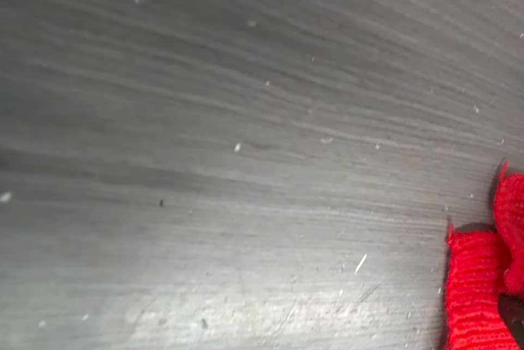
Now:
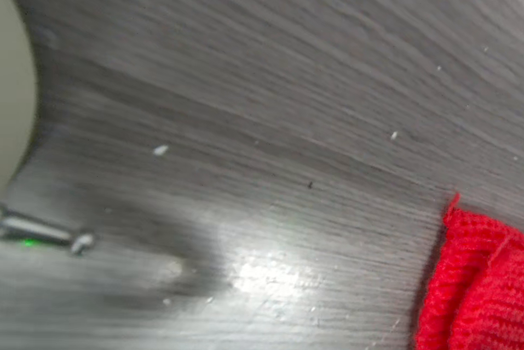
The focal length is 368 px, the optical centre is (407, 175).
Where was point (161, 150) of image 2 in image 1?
[5, 197]
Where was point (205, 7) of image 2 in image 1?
[18, 76]
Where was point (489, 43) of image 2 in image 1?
[315, 53]
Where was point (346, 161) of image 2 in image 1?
[194, 177]
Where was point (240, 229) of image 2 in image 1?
[101, 252]
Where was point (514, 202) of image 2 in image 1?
[389, 185]
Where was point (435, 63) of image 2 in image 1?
[263, 80]
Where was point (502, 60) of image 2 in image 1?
[334, 64]
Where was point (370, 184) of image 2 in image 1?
[225, 193]
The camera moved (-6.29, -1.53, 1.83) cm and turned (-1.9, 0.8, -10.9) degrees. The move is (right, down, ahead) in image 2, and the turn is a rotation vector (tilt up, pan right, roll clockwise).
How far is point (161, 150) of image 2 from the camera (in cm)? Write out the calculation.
In image 1: (5, 197)
Lens distortion: small
Without the rotation = (5, 197) rotated by (1.9, -0.8, 10.9) degrees = (-3, 107)
Disparity in x = -3 − 161 = -164 px
Pixels from centre = -3 − 407 = -410 px
Depth = (focal length × move right − pixels from centre × move ahead) ÷ disparity = (368 × (-6.29) − (-410) × 1.83) ÷ (-164) = (-2314.72 − (-750.3)) ÷ (-164) = -1564.42 ÷ (-164) = 9.5 cm
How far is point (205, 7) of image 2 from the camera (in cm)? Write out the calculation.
In image 1: (18, 76)
Lens distortion: small, but non-square pixels can throw off triangulation
Depth by eye ≈ 9.2 cm
